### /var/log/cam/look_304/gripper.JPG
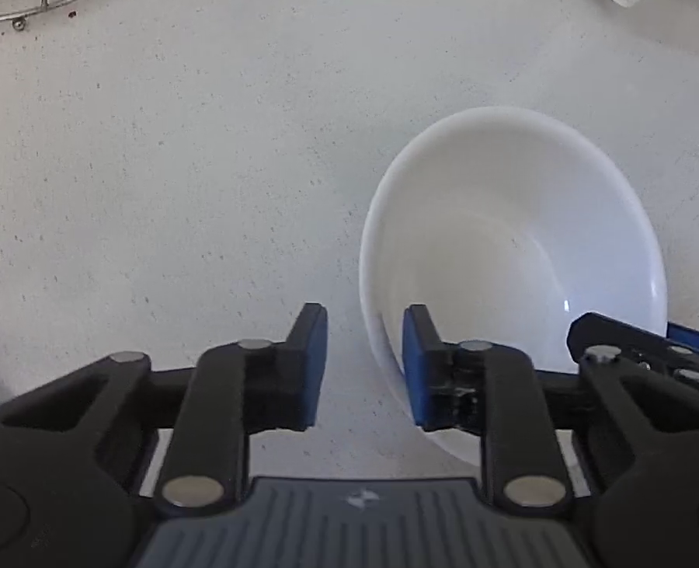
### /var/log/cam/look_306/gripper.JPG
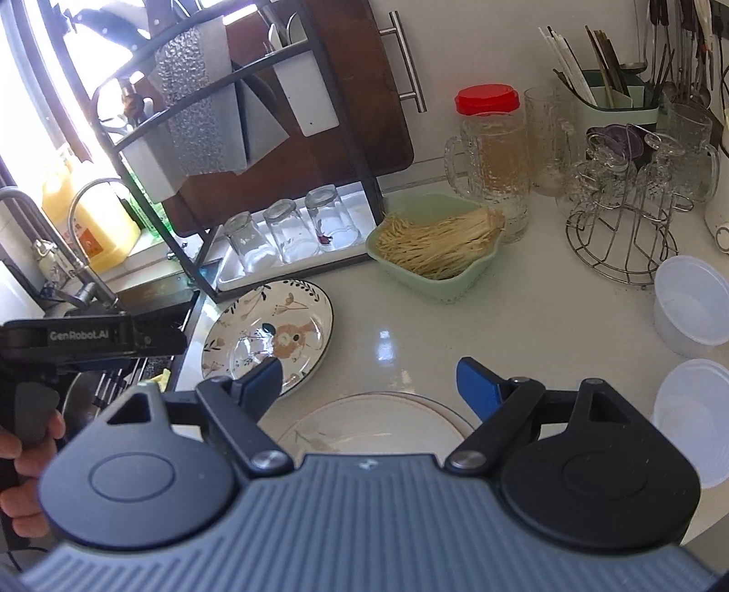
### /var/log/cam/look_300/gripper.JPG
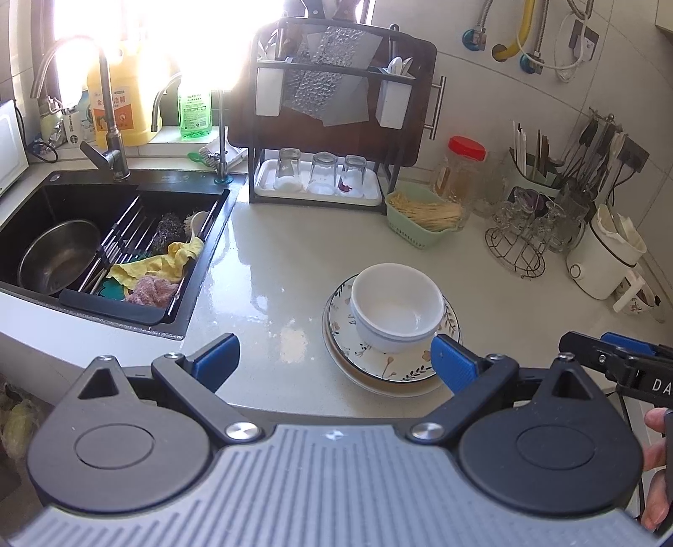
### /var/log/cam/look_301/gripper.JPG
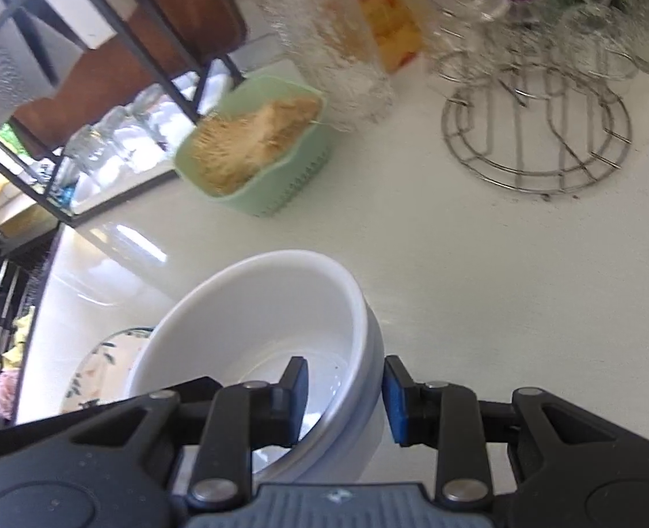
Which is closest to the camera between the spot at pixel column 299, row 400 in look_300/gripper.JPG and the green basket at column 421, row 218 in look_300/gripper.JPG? The spot at pixel column 299, row 400 in look_300/gripper.JPG
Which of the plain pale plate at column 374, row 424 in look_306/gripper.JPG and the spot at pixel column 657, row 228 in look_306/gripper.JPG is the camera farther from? The spot at pixel column 657, row 228 in look_306/gripper.JPG
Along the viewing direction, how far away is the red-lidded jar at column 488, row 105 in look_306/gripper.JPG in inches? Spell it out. Fifteen inches
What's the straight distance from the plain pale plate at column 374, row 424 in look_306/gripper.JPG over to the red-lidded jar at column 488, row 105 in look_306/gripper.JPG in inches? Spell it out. Fifteen inches
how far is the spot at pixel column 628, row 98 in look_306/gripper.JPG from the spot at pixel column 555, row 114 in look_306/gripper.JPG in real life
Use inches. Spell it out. Five inches
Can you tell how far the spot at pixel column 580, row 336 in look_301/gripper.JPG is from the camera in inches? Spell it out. Nine inches
